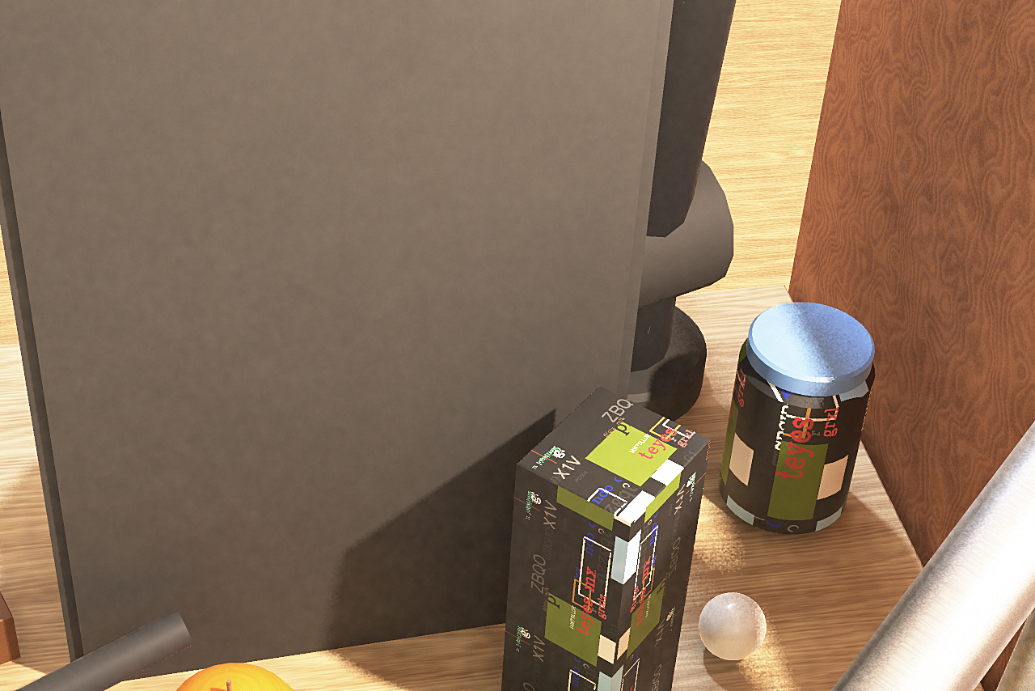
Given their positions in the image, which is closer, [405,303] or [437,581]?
[405,303]

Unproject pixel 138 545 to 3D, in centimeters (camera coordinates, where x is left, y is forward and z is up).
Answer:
(20.5, 97.7, -10.8)

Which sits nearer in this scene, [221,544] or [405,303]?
[405,303]

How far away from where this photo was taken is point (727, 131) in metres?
2.975

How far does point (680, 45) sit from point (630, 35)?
0.674 ft

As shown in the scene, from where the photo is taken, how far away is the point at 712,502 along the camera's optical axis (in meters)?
1.180

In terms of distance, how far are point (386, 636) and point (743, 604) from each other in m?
0.211

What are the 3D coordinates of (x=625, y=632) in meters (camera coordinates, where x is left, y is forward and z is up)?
(-0.056, 0.939, -0.149)

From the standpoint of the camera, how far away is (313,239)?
877 mm

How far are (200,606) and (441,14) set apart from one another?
38.6 centimetres

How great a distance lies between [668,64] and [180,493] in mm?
374

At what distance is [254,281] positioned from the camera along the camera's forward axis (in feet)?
2.901

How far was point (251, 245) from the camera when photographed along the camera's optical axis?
0.870 metres

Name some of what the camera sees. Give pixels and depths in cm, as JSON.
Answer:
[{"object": "ball", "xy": [732, 626], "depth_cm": 105.0}]

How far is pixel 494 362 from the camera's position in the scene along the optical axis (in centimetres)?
95.5

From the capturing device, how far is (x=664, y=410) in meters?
1.220

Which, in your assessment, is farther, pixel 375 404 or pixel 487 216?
pixel 375 404

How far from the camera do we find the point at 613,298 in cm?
94.8
